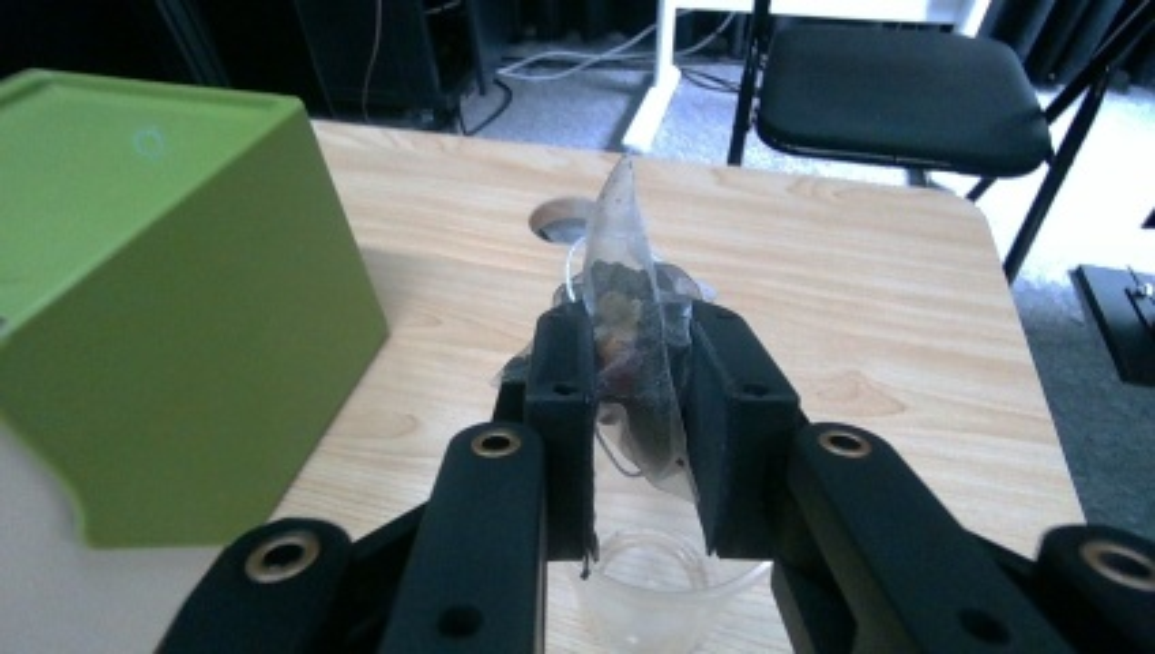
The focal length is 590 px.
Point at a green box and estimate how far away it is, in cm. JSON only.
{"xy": [194, 320], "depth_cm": 19.0}
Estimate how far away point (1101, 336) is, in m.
1.094
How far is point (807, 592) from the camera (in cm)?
6.9
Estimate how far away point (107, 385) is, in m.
0.165
